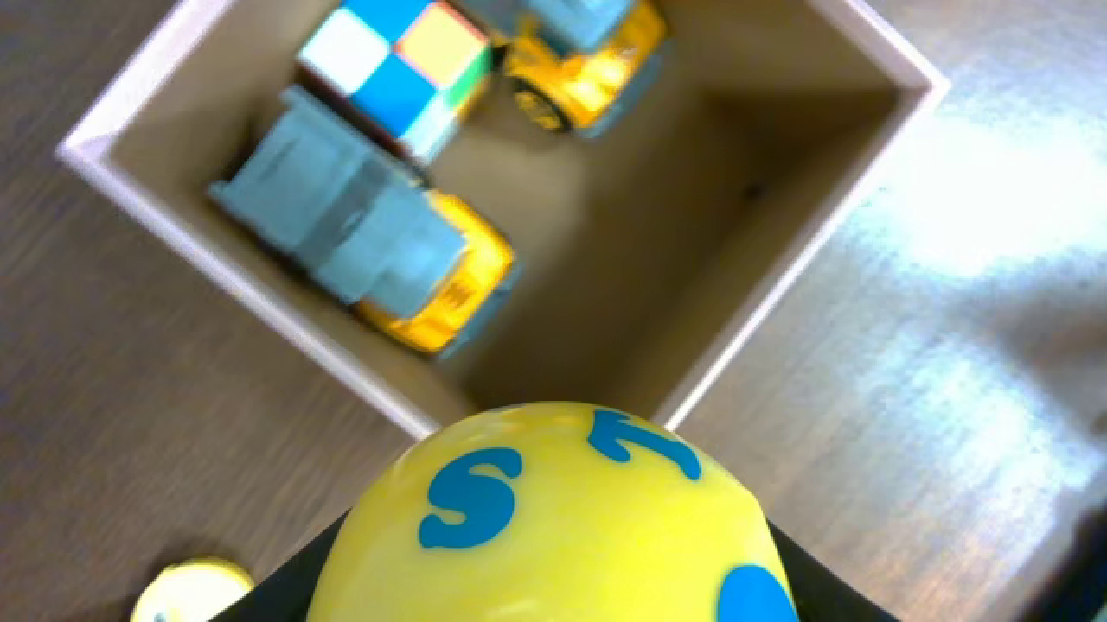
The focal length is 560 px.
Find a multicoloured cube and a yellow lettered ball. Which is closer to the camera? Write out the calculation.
Multicoloured cube: at (398, 52), depth ~ 21.1 cm
Yellow lettered ball: at (550, 515), depth ~ 6.2 cm
Depths: 6.2 < 21.1
Closer: yellow lettered ball
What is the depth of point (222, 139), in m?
0.207
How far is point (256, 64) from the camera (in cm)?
19.6
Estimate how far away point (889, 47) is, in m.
0.171
